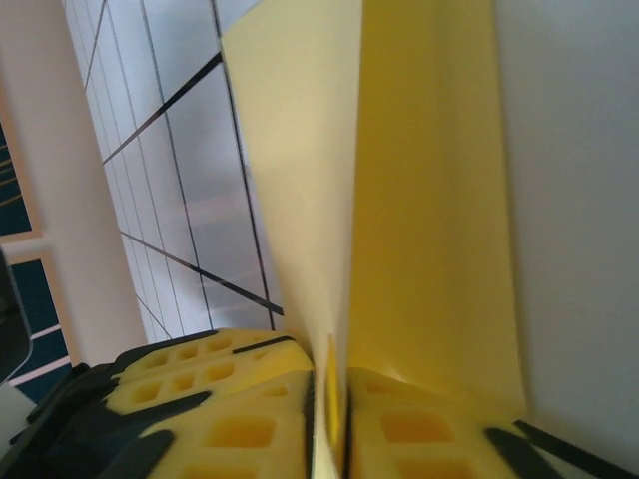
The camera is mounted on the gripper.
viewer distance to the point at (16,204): 55.1 cm.
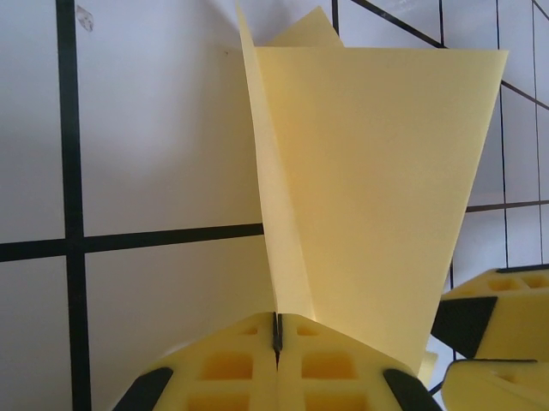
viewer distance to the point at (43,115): 7.7 cm.
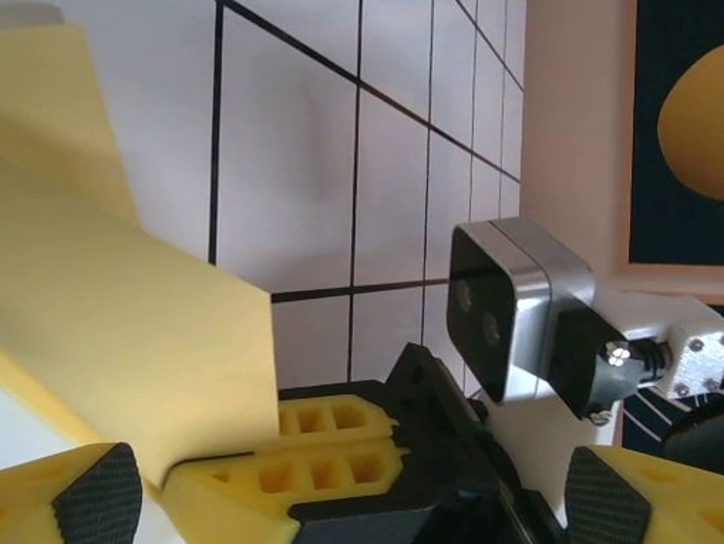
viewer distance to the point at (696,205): 62.3 cm.
